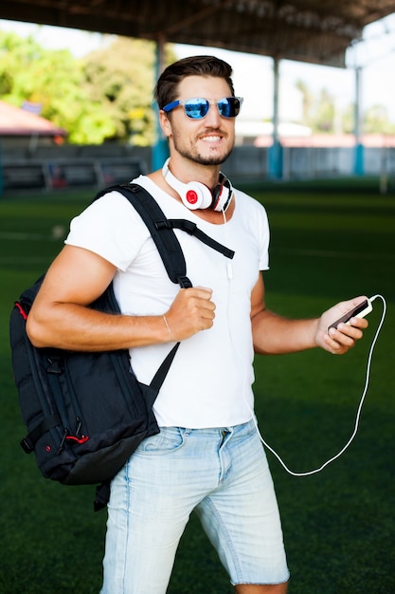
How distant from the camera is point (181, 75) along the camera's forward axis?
8.71 feet

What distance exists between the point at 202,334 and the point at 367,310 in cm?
46

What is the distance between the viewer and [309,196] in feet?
98.1

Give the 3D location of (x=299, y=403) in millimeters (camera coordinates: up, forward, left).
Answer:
(-708, 6184, -679)

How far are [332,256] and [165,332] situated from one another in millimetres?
11526

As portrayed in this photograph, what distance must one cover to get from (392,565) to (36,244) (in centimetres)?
1206

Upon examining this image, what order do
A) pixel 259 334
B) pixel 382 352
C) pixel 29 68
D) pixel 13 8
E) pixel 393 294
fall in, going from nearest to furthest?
pixel 259 334, pixel 382 352, pixel 393 294, pixel 13 8, pixel 29 68

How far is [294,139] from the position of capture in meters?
68.5

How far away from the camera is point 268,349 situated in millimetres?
3053

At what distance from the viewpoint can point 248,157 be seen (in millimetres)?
43219

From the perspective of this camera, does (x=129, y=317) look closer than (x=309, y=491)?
Yes

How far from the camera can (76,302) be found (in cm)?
253

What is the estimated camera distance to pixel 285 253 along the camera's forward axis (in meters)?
14.2

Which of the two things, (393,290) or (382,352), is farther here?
(393,290)

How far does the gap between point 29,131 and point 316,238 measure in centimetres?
2913

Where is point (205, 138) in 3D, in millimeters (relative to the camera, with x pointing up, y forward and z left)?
(452, 2650, -22)

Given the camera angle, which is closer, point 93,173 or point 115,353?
point 115,353

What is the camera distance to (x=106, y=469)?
2506 millimetres

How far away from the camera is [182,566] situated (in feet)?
13.0

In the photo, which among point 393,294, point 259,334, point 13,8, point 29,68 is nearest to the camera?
point 259,334

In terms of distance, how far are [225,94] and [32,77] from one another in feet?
191

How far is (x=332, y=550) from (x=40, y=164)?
29203 millimetres

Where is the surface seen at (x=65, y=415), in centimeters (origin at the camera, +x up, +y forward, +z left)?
(-32, 250, 35)
